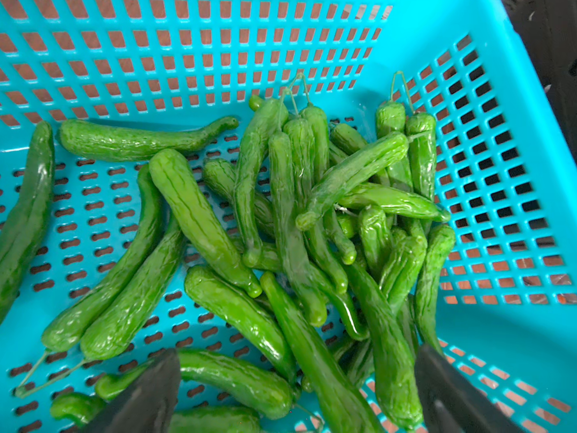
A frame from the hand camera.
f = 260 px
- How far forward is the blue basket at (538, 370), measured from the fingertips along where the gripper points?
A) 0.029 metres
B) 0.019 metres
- A
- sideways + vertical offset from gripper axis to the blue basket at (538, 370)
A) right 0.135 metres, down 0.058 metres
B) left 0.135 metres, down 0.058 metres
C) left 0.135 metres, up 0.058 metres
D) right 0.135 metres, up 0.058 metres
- A
